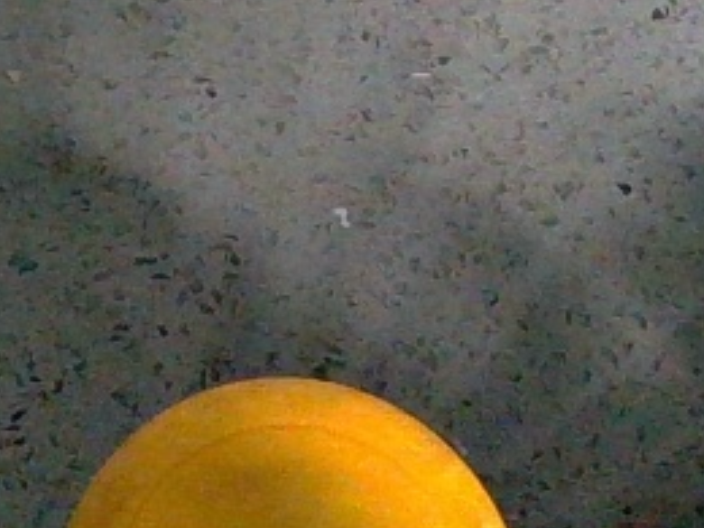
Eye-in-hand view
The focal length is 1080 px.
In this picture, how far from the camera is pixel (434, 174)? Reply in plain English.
That's 18.9 cm.
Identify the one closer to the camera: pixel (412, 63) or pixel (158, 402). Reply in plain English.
pixel (158, 402)
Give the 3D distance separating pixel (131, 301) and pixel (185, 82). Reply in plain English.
I get 4.3 cm.
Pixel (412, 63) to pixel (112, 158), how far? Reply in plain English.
Straight line: 5.8 cm.
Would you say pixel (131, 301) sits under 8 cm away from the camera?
nope
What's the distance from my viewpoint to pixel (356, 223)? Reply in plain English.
Roughly 18.3 cm from the viewpoint.
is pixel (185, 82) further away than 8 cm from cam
yep
